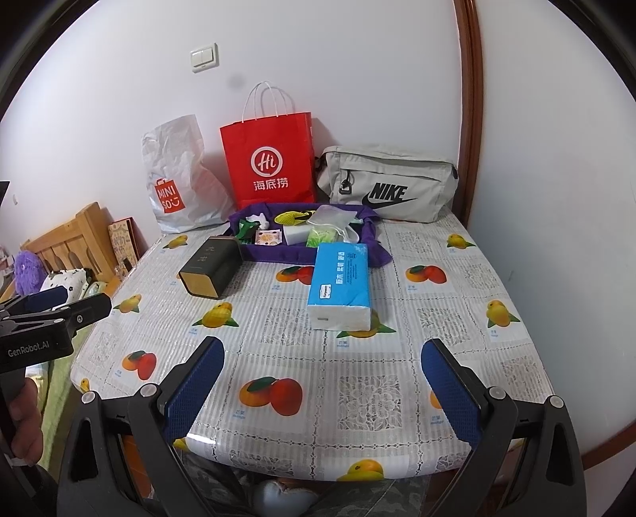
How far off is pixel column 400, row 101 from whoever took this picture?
57.5 cm or so.
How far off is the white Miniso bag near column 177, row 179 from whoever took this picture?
51.6 cm or so.
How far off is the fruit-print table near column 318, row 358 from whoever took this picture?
32.4 cm or so.
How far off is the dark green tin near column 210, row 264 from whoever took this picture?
40.7 cm or so.
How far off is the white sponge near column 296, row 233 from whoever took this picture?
52.9 cm or so.
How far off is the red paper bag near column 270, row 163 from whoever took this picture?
58.8 cm or so.
